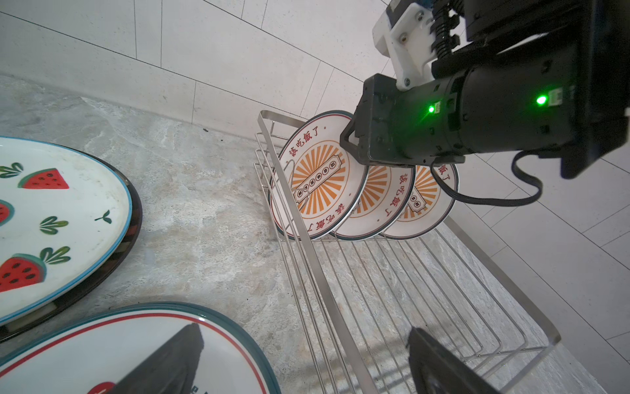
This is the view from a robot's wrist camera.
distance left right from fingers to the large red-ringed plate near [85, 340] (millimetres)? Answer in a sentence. The off-center distance of the large red-ringed plate near [85, 340] from the gripper centerline is 153 mm to the left.
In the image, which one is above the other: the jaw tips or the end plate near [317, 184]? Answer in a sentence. The end plate near [317, 184] appears above the jaw tips in the image.
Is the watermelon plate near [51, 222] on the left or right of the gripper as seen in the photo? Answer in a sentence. For alignment with the watermelon plate near [51, 222], the direction of travel is left.
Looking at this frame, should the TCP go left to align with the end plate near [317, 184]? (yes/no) No.
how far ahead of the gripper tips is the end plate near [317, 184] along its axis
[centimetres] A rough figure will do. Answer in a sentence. Looking down the gripper's axis, the fingertips are behind the end plate near [317, 184] by 23 cm.
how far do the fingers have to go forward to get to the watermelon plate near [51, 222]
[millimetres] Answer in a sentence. Projected onto the approach axis, the distance from the fingertips to the watermelon plate near [51, 222] comes to 123 mm.
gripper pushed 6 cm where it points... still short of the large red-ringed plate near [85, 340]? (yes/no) No.
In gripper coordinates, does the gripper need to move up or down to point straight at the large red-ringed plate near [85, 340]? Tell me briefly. You'd move down.
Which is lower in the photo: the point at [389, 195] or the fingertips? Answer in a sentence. In the photo, the fingertips appear lower than the point at [389, 195].
